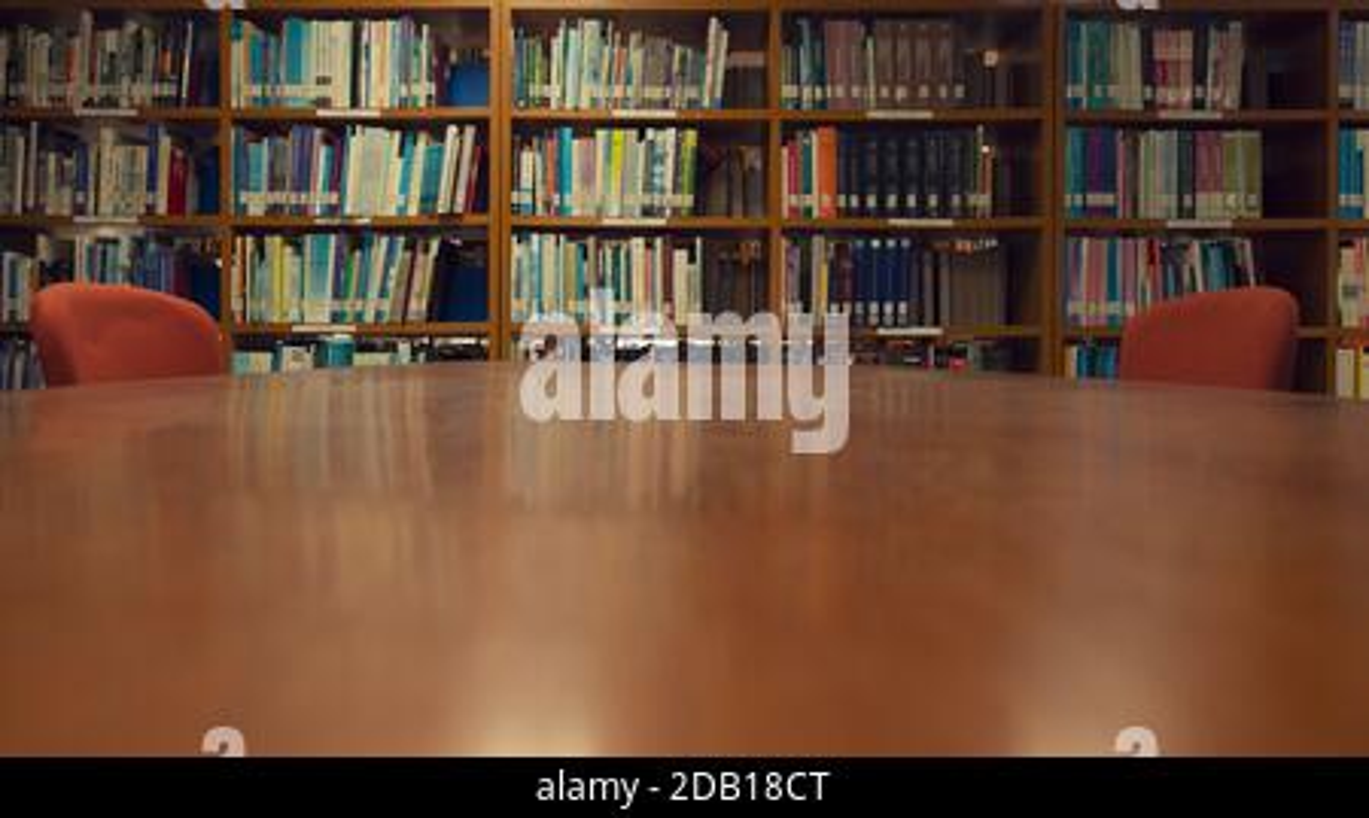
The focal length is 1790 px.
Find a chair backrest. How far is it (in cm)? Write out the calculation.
Location: (120, 336)
Endpoints: (31, 326), (220, 342)
Span in the image = √((220 - 31)² + (342 - 326)²) = 190 px
Physical span ≈ 45.9 cm
Depth = focal length · physical span / span in the image = 1790 · 45.9 / 190 = 432.4 cm
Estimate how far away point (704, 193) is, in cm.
607.1
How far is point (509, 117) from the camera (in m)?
5.910
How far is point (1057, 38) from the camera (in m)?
5.971
